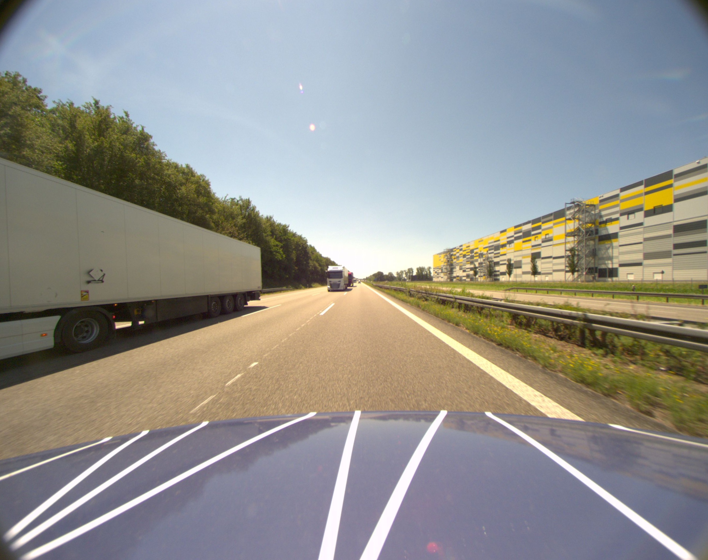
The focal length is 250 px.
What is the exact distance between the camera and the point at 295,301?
71.2 ft

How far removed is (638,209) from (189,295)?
348 ft

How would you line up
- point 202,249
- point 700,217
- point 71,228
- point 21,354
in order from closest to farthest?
point 21,354 → point 71,228 → point 202,249 → point 700,217

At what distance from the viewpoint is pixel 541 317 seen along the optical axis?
20.8 feet

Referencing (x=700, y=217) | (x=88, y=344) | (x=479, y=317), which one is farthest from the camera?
(x=700, y=217)

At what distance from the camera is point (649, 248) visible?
219ft

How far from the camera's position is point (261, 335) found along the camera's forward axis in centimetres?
824

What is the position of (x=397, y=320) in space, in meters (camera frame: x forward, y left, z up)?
(10.18, -1.74, -1.62)

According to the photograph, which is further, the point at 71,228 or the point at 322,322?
the point at 322,322

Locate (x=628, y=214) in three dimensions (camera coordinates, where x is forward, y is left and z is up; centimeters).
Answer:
(7222, -7915, 1891)

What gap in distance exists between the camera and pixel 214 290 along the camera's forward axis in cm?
1167

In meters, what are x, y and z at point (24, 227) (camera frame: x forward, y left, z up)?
(5.15, 6.51, 1.03)

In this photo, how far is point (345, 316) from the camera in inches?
462

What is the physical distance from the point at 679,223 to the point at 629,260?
14032mm

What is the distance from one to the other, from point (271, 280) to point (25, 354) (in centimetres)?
4411

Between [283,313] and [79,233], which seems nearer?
[79,233]

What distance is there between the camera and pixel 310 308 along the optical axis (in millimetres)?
15954

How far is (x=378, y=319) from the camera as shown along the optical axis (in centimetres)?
1050

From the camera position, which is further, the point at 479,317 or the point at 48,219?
the point at 479,317

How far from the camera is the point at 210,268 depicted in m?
11.5

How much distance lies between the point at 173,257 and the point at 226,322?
3.39 metres

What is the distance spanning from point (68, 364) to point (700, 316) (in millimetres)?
23180

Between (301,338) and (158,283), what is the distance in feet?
17.1
